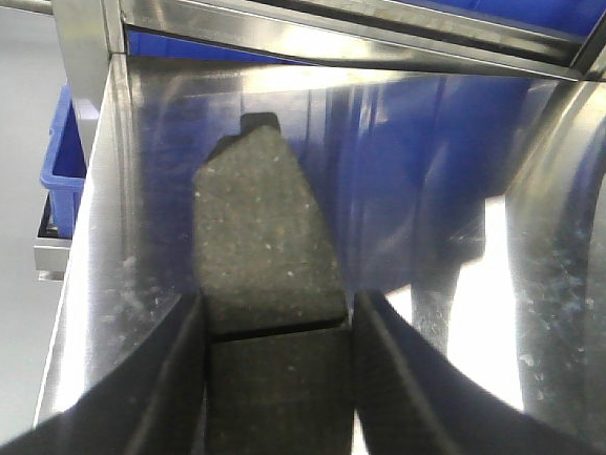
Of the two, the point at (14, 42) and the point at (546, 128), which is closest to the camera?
point at (546, 128)

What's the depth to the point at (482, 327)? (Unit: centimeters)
39.4

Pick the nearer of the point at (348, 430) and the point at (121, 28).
point at (348, 430)

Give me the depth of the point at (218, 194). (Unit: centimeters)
12.5

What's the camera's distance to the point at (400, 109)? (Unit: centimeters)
55.9

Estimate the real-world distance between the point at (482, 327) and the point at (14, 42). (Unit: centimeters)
195.9

